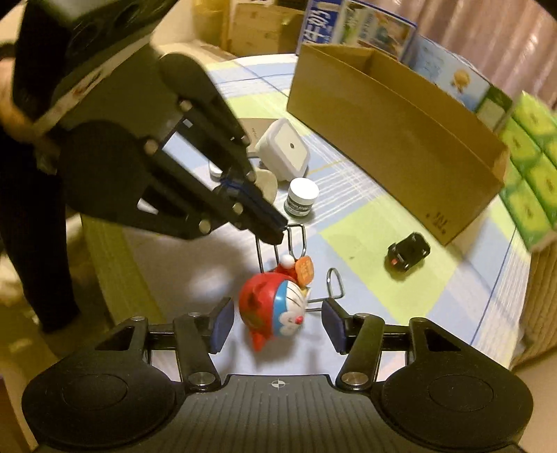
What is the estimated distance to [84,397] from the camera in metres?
0.037

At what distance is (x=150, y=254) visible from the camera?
0.722 ft

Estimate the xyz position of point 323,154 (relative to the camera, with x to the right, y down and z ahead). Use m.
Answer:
(0.066, -0.125, 0.357)

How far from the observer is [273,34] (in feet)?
3.226

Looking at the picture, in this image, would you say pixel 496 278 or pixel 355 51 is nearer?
pixel 496 278

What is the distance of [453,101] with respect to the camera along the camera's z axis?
13.35 inches

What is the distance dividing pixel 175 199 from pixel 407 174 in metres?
0.288

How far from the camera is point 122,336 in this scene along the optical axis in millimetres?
75

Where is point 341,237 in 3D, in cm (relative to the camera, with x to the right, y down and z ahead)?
(6.9, -0.4, 27.6)

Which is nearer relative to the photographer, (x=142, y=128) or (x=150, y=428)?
(x=150, y=428)

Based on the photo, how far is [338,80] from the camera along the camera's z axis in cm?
29.7

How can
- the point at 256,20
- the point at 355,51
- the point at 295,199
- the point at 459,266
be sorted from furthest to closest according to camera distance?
the point at 256,20 > the point at 355,51 > the point at 459,266 > the point at 295,199

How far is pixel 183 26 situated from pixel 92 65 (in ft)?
6.065

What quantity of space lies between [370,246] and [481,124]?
331 millimetres

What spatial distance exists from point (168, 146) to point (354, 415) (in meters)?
0.347

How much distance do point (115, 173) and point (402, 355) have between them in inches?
10.24

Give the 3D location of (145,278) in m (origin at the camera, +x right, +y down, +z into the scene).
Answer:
(-0.117, 0.033, 0.207)

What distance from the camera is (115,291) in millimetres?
193

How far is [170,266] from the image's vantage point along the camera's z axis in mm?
219

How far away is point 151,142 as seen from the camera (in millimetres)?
114

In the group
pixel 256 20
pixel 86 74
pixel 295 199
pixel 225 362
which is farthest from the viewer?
pixel 256 20

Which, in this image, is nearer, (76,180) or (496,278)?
(76,180)
